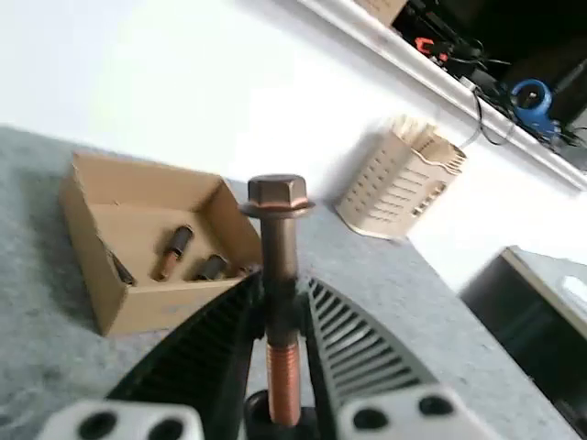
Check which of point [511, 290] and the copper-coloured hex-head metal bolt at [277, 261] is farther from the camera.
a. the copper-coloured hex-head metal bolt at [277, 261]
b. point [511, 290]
b. point [511, 290]
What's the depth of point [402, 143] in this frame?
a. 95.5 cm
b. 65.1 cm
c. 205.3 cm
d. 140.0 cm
b. 65.1 cm
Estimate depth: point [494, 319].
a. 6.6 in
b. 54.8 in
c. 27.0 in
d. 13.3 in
b. 54.8 in
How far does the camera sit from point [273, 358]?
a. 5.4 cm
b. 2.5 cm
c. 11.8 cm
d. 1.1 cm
c. 11.8 cm
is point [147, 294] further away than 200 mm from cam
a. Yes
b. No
a. Yes
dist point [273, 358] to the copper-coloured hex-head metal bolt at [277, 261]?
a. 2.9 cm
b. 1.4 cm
a. 2.9 cm
